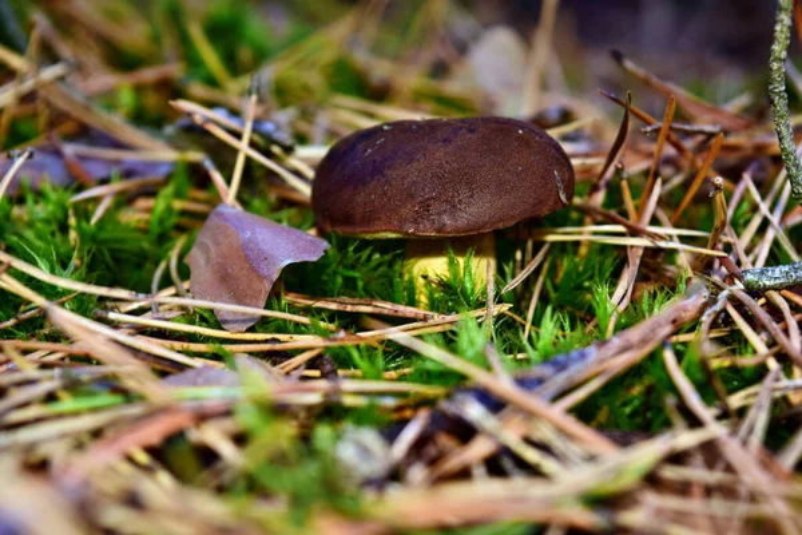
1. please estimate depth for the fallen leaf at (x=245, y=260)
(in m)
Around 0.187 m.
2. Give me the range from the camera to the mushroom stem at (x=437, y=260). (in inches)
7.9 in, roughly.
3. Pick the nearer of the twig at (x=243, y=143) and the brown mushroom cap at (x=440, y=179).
The brown mushroom cap is closest.
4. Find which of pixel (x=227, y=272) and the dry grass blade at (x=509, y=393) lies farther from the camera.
The farther one is pixel (x=227, y=272).
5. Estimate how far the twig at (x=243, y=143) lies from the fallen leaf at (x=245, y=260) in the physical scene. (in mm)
About 52 mm, straight-line.
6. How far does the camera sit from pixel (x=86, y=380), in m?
It's roughly 0.145 m from the lens.
